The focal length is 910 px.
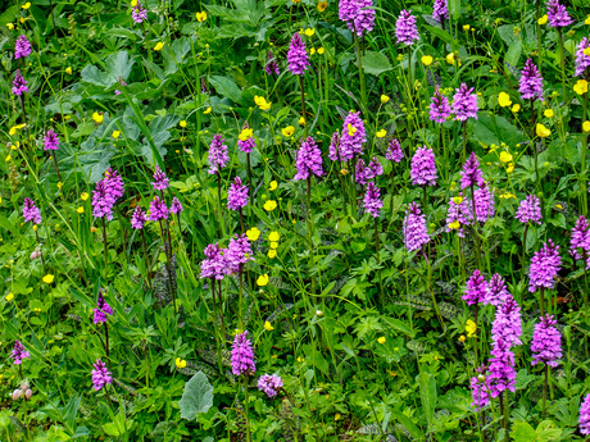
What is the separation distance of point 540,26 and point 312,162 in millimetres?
995

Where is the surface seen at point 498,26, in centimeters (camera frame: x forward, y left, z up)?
(351, -78, 75)

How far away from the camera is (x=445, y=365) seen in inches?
110

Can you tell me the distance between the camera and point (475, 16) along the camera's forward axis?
3562 mm

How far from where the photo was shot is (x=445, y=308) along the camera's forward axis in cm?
282

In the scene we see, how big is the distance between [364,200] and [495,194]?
1.39ft

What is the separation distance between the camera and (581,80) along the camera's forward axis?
2912mm

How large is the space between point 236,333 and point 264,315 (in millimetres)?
194

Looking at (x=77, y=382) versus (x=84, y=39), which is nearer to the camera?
(x=77, y=382)

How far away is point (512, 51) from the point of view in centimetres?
327

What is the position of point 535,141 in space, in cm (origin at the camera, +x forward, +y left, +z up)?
(275, -71, 24)

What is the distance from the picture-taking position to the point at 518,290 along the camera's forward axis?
2.68 m

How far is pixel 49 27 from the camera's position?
4.35 metres

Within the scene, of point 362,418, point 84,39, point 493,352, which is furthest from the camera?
point 84,39

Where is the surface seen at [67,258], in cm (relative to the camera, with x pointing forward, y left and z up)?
(340, 87, -14)

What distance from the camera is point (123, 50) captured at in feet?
12.4

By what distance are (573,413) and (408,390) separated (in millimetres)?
461

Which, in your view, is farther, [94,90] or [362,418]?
[94,90]

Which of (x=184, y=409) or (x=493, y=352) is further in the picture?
(x=184, y=409)

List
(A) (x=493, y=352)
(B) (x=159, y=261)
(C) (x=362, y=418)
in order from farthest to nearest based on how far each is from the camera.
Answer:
(B) (x=159, y=261) > (C) (x=362, y=418) > (A) (x=493, y=352)

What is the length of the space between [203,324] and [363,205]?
0.68 meters

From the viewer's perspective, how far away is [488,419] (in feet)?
8.47

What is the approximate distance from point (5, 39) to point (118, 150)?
1.24 meters
